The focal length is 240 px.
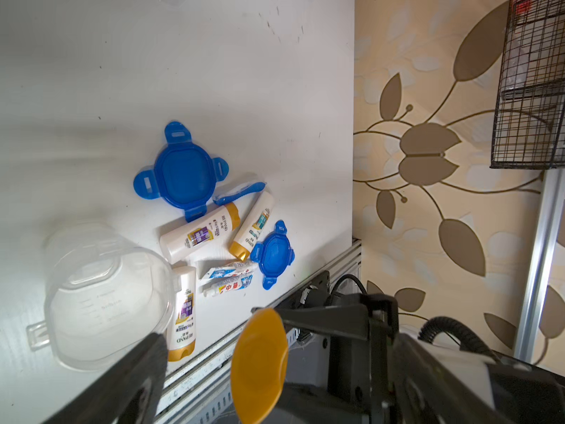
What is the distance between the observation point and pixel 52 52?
219 mm

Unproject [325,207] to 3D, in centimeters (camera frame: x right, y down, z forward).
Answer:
(11.0, -1.0, 60.0)

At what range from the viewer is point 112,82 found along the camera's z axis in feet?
0.832

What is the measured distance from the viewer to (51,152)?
0.225 m

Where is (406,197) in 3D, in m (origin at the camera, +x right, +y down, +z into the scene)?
(0.350, -0.038, 0.668)

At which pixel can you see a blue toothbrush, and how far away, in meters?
(238, 193), 0.384 meters

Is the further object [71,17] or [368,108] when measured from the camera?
[368,108]

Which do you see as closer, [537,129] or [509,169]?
[537,129]

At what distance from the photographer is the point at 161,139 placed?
11.68 inches

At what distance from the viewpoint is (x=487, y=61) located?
510mm

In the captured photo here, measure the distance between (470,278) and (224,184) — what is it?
2.116 ft

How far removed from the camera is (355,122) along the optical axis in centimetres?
72.3

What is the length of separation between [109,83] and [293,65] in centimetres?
32.4

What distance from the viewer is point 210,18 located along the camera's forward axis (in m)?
0.326

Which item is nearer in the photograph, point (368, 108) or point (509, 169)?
point (509, 169)

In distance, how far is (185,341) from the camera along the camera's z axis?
32.9 cm

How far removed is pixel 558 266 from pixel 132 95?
80.3cm

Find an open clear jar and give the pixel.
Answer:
[102,294]

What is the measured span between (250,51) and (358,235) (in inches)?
23.60
